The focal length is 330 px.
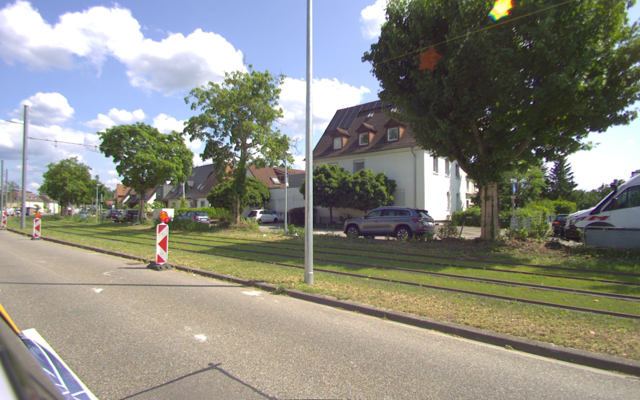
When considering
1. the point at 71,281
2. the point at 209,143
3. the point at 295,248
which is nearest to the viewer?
the point at 71,281

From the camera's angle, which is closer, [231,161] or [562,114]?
[562,114]

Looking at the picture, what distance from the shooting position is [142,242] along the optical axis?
2198 centimetres

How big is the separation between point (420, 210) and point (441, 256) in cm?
1443

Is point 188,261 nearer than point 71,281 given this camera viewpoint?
No

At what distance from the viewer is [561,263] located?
1008cm

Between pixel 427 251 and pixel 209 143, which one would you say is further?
pixel 209 143

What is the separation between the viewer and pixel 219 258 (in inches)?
524

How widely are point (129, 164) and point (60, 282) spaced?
2853 centimetres

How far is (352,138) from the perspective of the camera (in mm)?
33671

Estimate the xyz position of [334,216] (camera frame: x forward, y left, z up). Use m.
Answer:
(31.86, -1.87, -1.63)

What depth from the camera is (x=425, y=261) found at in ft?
38.8

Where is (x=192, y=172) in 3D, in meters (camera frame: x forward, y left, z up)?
(36.50, 13.49, 2.84)

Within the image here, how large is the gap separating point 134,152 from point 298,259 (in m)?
27.4

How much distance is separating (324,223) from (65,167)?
174 feet

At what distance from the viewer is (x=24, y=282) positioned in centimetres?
808

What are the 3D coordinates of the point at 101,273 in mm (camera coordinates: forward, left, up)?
(9616, 6170, -2091)

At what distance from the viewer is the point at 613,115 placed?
10940mm

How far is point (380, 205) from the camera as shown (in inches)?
1004

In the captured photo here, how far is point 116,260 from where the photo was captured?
11858 millimetres

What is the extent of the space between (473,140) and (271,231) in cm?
2460

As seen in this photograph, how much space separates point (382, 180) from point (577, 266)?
54.7 ft

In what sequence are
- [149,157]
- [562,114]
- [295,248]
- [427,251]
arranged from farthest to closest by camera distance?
[149,157]
[295,248]
[427,251]
[562,114]
